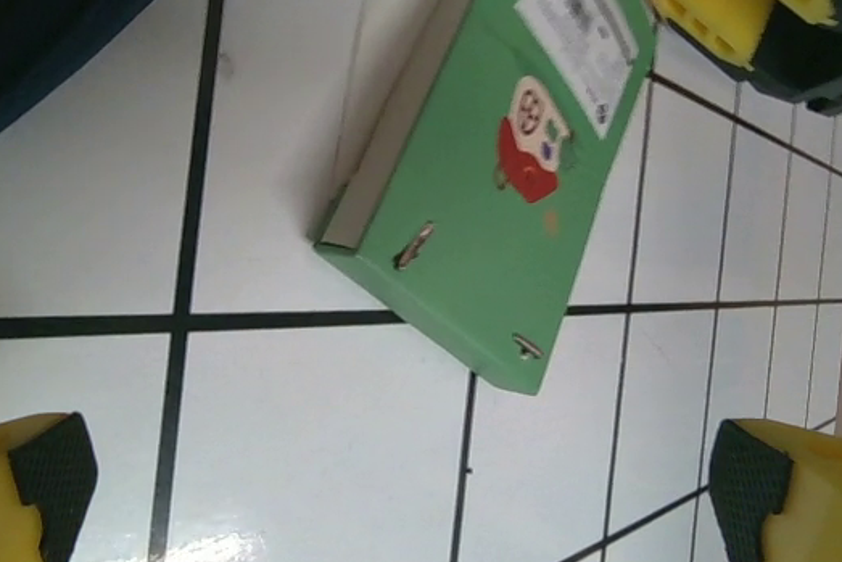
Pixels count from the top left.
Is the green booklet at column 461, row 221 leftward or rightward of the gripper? Right.
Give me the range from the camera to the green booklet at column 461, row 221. About 16.8 cm.
